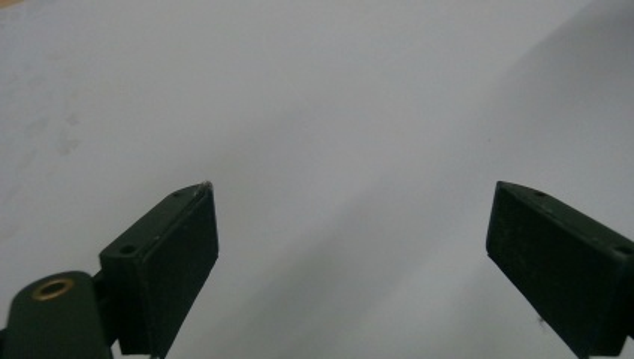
### Quick one: depth of the surface at (296, 240) (cm)? Number only.
16.2

### How much distance separates the camera from the surface at (97, 66) (cm)? Number only.
23.0

### Tell me how far into the scene the surface at (441, 323) sits, measured from the camera. In cm, please. Number only.
14.1

